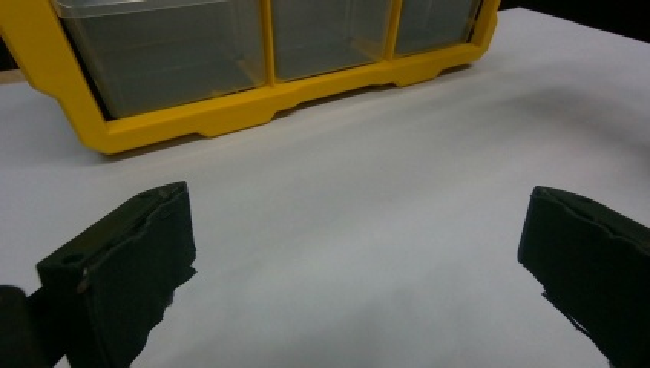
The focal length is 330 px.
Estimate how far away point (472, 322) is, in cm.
15.2
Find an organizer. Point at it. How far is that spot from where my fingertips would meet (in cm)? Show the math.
Where the fingertips would meet: pixel (353, 206), depth ≈ 11.4 cm
Organizer: pixel (158, 69), depth ≈ 22.0 cm
Forward = object depth - fingertip depth = 22.0 - 11.4 = 10.6 cm
Right of the fingertips ≈ -12.0 cm
Down from the fingertips ≈ -8.4 cm
Straight-line distance = √(forward² + right² + down²) = √(10.6² + (-12.0)² + (-8.4)²) = 18.1 cm
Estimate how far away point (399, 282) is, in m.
0.167
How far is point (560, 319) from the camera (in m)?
0.155
